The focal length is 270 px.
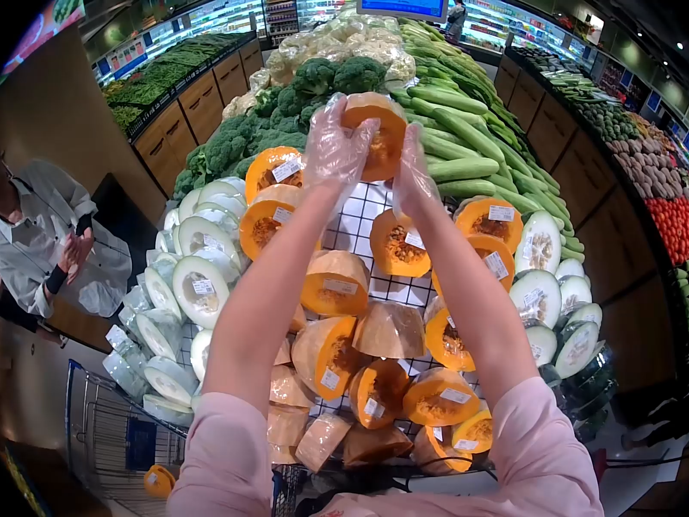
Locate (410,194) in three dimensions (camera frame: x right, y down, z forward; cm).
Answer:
(9.5, -9.4, 37.1)

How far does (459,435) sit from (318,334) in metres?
0.404

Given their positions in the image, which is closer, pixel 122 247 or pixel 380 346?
pixel 380 346

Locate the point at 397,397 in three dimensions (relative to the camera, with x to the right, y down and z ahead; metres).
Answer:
(0.117, 0.311, 0.528)

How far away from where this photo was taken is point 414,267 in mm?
525

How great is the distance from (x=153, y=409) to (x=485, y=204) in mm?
922

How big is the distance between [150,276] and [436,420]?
0.804m

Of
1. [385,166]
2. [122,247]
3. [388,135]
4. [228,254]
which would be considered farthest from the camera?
[122,247]

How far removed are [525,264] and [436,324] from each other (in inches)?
10.55

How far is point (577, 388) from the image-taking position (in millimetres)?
458

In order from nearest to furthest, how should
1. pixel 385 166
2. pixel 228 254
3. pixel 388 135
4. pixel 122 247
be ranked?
pixel 388 135
pixel 385 166
pixel 228 254
pixel 122 247

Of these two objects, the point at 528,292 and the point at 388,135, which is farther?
the point at 528,292

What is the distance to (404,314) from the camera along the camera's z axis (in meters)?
0.461

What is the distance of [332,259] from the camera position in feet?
1.560

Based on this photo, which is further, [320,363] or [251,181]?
[251,181]

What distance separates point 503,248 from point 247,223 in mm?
493

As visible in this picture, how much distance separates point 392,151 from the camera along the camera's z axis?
0.428 m

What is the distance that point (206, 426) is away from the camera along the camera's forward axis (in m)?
0.182

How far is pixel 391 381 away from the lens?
0.525 metres

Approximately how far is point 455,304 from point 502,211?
0.271 meters

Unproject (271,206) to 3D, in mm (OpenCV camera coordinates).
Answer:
(-131, -94, 455)

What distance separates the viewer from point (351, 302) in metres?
0.498

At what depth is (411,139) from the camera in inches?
14.57
